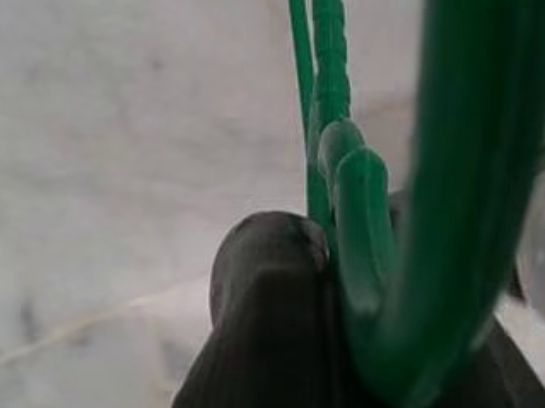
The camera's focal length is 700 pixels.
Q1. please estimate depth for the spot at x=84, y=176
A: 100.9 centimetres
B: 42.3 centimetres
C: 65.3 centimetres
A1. C: 65.3 centimetres

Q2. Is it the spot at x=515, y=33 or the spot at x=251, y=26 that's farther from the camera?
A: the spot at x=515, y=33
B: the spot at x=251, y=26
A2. B: the spot at x=251, y=26

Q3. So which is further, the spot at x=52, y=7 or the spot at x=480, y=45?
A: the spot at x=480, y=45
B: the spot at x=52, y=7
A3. B: the spot at x=52, y=7

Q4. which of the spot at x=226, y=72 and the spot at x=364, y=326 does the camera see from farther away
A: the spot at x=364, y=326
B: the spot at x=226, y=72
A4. B: the spot at x=226, y=72

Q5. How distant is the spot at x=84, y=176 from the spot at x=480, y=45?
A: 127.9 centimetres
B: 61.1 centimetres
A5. B: 61.1 centimetres

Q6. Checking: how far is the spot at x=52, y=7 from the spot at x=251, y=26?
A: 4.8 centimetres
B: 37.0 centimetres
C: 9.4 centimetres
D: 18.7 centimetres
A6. D: 18.7 centimetres

